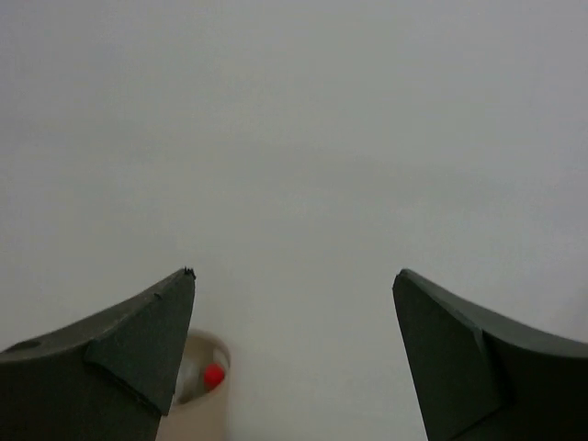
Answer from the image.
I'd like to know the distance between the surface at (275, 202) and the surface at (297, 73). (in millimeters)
191 millimeters.

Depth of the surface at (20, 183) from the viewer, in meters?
0.66 meters.

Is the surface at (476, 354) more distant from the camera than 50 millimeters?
Yes.

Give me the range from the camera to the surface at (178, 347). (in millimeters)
128 millimeters.

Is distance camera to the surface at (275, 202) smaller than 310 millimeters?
No.

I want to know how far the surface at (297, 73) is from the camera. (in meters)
0.51 meters.

